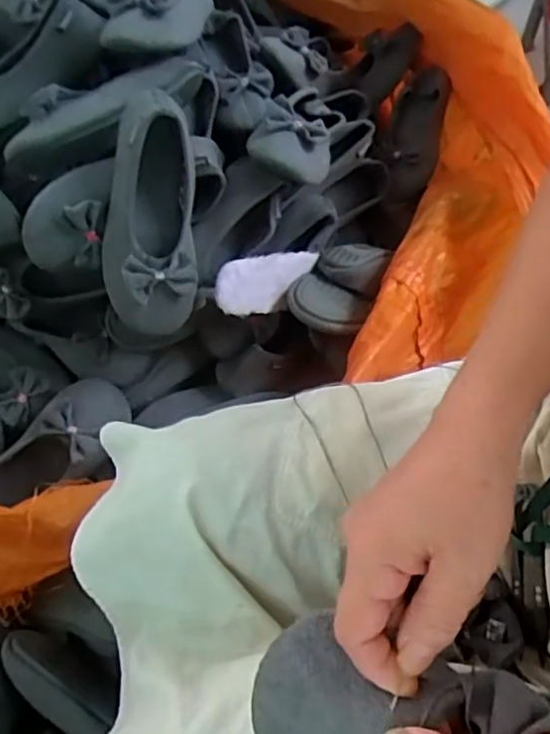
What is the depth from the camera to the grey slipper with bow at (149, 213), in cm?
65.1
